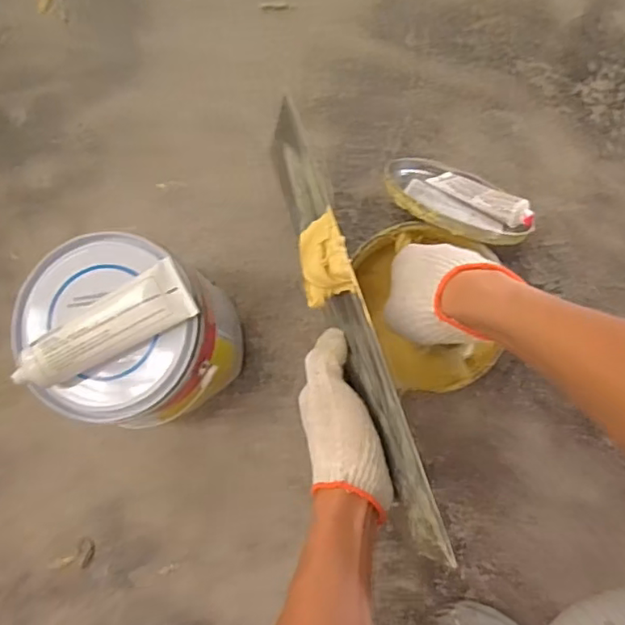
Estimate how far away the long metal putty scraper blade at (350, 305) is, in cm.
41.7
